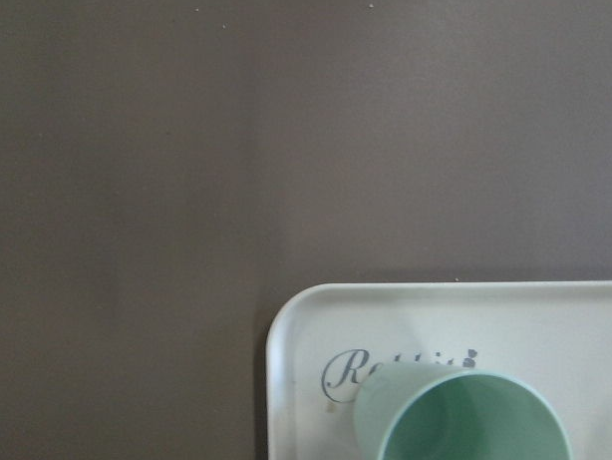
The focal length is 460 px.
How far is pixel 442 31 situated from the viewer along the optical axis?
10.96 inches

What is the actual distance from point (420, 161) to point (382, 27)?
82mm

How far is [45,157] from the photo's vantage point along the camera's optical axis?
0.801ft

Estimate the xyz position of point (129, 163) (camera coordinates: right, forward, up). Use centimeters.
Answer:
(-9.5, 24.9, 3.6)

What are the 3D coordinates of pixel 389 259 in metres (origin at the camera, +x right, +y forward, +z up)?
(0.047, 0.260, -0.017)

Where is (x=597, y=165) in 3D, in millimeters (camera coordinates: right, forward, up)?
(177, 282, 39)

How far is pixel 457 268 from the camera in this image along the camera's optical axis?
264mm

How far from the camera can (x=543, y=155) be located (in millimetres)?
278

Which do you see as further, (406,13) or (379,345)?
(406,13)

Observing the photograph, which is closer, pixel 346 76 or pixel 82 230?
pixel 82 230

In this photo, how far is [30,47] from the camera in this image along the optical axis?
0.249 m

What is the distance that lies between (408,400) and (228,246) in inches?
4.71

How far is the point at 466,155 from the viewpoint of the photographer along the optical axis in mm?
272

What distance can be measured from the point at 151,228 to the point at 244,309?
0.066 meters

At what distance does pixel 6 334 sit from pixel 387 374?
0.194 metres

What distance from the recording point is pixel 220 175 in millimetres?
254

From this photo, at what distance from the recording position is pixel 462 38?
0.917 feet

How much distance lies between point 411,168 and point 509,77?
0.085 meters

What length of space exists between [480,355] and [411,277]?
0.058 m

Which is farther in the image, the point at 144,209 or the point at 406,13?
the point at 406,13

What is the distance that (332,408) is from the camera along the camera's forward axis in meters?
0.247
